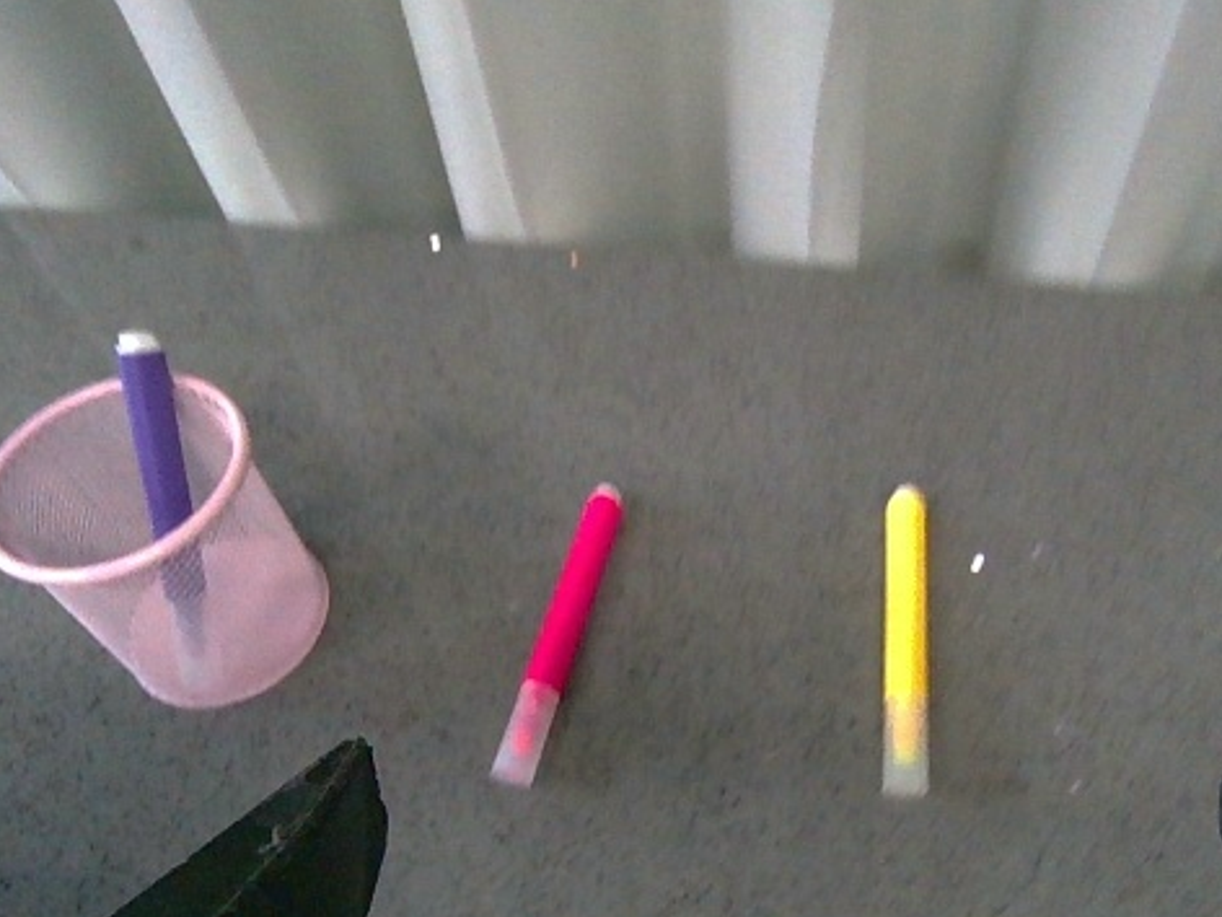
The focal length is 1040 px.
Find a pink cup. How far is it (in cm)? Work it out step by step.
Pixel: (208, 610)
Edge pixels: (35, 417), (309, 646)
Apparent span = sqrt((309 - 35)**2 + (646 - 417)**2) = 357 px
Actual span ~ 12.3 cm
Distance = focal length * actual span / apparent span = 1040 * 12.3 / 357 = 35.8 cm
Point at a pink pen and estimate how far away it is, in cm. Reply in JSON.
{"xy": [599, 529], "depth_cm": 41.9}
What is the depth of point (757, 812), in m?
0.353
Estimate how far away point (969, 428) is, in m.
0.457
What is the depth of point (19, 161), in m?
0.583
